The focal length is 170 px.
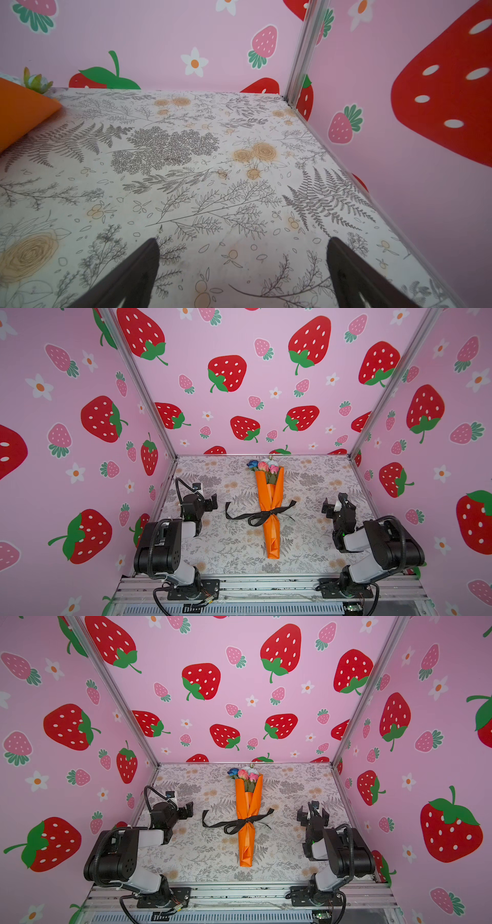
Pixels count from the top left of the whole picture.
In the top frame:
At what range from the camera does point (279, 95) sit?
0.526 m

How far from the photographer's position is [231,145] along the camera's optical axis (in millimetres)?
296

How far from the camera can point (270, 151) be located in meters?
0.297

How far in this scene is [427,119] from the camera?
0.224 m

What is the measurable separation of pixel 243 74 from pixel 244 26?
0.338ft

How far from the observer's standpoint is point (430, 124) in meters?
0.220

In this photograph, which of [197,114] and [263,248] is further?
[197,114]

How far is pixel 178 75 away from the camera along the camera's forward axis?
0.432 metres

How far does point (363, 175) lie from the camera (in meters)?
0.317

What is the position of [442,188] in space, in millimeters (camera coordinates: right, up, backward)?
(246, -45, -213)

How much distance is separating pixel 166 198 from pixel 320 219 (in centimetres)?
18.9

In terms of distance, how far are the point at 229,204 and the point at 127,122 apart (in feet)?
0.778

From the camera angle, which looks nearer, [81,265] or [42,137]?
[81,265]

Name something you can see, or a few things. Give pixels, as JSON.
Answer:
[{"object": "orange paper", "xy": [21, 115]}]

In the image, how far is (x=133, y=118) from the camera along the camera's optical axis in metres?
0.316

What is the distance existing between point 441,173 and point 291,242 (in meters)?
0.205

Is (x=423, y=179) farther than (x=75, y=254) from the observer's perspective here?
Yes

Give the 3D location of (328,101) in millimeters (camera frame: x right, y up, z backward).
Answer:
(197, 103, -397)
